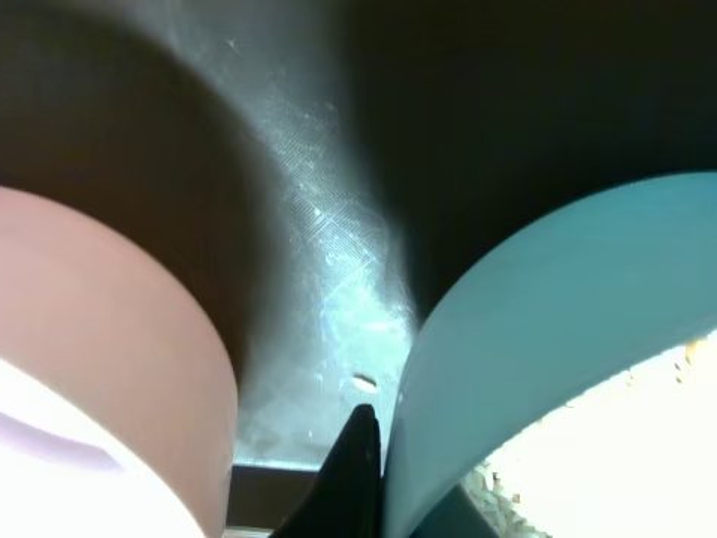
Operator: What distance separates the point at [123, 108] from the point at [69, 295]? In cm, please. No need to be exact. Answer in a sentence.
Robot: The distance separating the point at [123, 108] and the point at [69, 295] is roughly 4 cm.
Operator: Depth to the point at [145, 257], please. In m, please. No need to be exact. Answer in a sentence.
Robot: Measured from the camera, the point at [145, 257] is 0.11 m away.
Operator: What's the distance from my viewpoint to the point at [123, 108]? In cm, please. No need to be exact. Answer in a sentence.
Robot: The distance from the camera to the point at [123, 108] is 10 cm.
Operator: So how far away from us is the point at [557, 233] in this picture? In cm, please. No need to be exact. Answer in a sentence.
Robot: From the lens, the point at [557, 233] is about 8 cm away.
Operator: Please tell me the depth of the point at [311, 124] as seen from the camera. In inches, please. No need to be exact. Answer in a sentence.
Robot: Along the camera's viewing axis, the point at [311, 124] is 4 in out.
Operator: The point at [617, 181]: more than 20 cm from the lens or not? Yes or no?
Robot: No.
